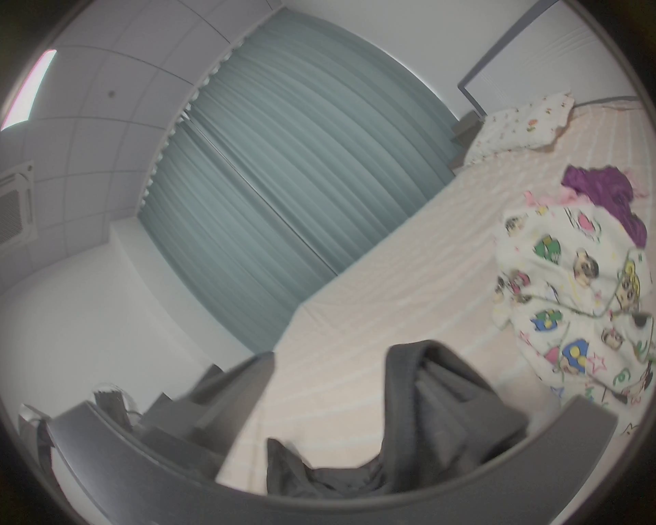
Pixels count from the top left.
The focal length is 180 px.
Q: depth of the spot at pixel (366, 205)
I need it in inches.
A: 54in
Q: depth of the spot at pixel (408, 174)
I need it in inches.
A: 49in
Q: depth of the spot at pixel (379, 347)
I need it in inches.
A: 15in
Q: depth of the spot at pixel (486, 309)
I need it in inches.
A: 9in
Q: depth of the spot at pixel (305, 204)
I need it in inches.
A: 56in
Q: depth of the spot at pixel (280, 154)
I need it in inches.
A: 52in
